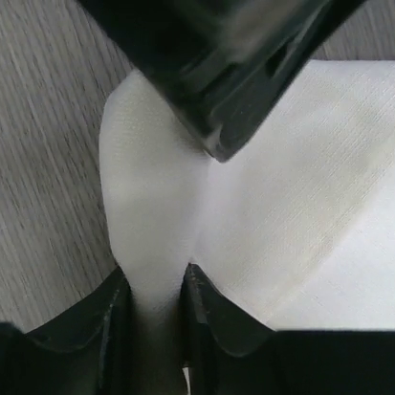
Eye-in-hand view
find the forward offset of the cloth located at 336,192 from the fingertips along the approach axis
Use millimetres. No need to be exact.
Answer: 37 mm
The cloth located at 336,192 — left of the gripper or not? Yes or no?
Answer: no
